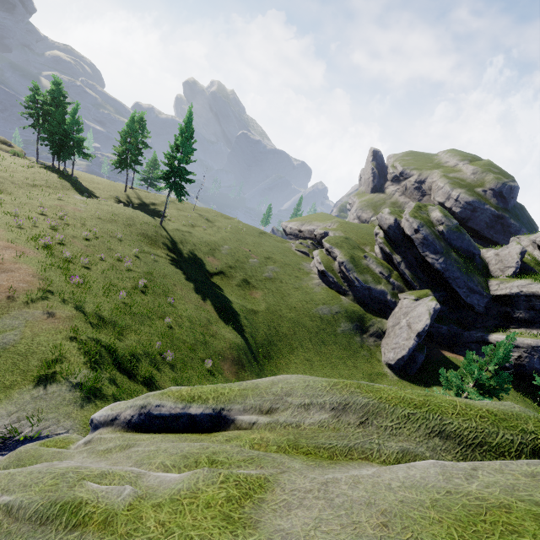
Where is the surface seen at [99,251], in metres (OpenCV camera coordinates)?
(-15.34, -1.71, 24.36)

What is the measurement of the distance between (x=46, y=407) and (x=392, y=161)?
82.9m

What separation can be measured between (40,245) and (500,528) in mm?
26272

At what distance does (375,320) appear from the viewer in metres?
35.7

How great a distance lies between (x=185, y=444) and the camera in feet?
11.8

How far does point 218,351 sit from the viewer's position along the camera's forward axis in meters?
21.3

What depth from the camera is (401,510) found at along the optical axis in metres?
1.86

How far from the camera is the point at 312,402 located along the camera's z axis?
3559 millimetres

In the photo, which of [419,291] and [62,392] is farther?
[419,291]

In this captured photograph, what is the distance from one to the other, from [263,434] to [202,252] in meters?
34.4

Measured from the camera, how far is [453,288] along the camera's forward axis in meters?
33.4

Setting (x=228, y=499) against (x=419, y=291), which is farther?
(x=419, y=291)

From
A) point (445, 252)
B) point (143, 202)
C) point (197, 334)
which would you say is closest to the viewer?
point (197, 334)

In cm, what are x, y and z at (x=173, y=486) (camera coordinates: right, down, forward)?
(-92, 206, 257)

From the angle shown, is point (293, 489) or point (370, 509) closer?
point (370, 509)

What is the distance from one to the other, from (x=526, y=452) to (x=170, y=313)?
72.0 ft

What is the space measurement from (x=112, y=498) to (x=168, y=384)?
13.3 metres

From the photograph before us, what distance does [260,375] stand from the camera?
22875 millimetres

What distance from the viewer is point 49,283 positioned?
15602mm

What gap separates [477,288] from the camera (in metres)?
32.2

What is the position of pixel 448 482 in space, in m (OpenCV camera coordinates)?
(1.36, 1.61, 2.05)

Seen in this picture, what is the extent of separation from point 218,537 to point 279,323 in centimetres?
2972

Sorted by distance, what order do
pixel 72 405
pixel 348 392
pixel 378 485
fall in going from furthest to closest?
1. pixel 72 405
2. pixel 348 392
3. pixel 378 485
